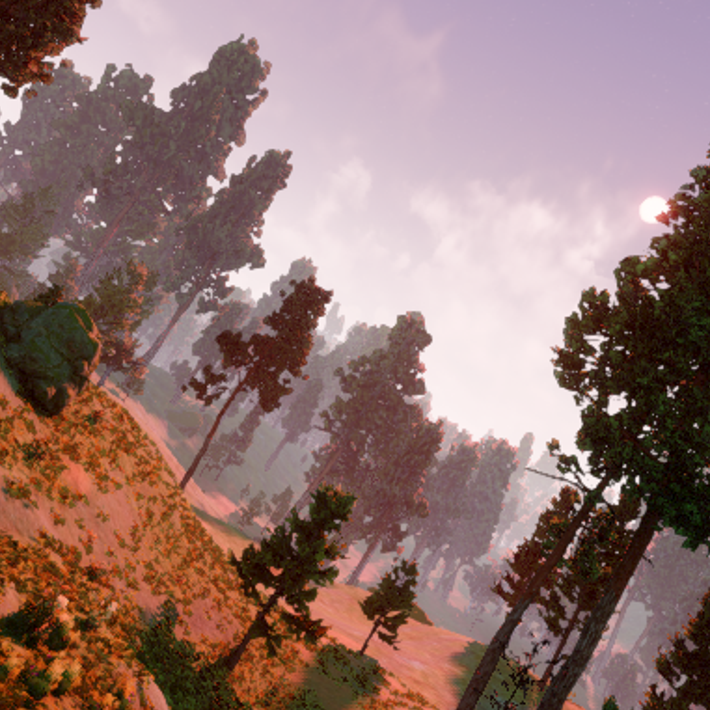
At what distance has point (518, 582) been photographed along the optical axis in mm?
57365

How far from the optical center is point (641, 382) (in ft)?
94.6

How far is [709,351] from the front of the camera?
3168 centimetres

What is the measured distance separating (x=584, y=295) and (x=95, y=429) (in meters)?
25.5

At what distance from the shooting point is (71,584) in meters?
16.1

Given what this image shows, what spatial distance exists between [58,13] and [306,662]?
43497mm

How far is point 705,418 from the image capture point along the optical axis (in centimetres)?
3059

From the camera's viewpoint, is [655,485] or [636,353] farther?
[636,353]

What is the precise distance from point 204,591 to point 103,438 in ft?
28.1

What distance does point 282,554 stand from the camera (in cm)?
2473

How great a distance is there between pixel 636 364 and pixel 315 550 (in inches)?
770

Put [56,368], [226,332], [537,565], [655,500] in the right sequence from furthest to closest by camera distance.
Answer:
[226,332]
[537,565]
[655,500]
[56,368]

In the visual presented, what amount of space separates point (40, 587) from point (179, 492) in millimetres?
18998

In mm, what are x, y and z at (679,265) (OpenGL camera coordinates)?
(19552, 5331, -35042)

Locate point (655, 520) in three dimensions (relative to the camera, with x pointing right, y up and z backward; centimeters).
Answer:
(1510, -833, -2928)

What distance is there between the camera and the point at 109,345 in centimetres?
7047

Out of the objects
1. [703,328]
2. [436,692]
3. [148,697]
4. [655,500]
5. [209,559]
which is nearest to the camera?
[148,697]

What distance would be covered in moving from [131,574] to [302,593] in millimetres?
6649

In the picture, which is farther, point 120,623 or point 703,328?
point 703,328

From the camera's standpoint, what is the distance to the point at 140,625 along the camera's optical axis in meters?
21.2

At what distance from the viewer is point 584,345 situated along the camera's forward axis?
3243 centimetres

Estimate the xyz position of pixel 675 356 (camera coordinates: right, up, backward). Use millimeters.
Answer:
(17725, -136, -32146)

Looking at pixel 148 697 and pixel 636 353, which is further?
pixel 636 353
